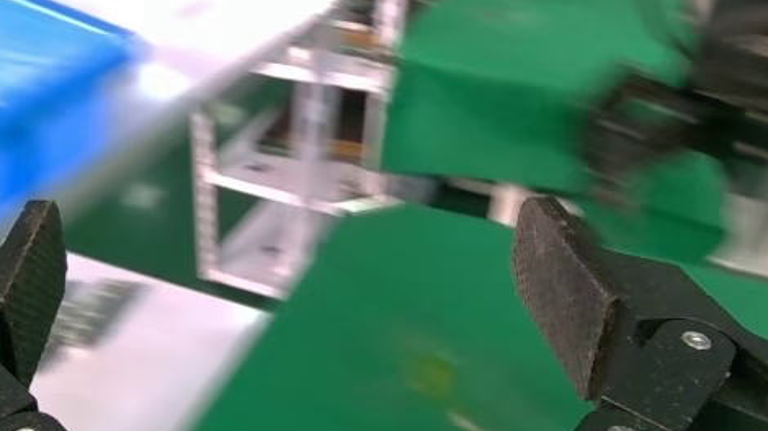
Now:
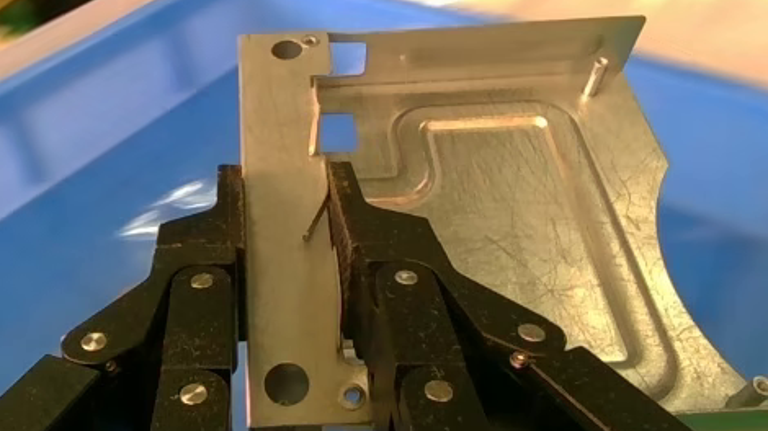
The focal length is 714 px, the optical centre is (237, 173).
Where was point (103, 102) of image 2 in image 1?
out of view
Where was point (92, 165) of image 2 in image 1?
out of view
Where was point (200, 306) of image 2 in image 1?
on the gripper
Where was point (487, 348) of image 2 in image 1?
on the gripper
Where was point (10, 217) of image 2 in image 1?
out of view
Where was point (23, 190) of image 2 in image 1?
out of view
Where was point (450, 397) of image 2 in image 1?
on the gripper
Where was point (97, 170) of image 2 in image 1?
out of view
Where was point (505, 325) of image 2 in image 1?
on the gripper
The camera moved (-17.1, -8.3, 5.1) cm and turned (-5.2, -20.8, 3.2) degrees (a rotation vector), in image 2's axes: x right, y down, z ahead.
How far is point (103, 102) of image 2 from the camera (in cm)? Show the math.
Same point in image 1: out of view, so can't triangulate
Depth ~ 43.4 cm
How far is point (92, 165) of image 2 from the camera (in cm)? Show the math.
Same point in image 1: out of view, so can't triangulate
Depth ~ 43.6 cm
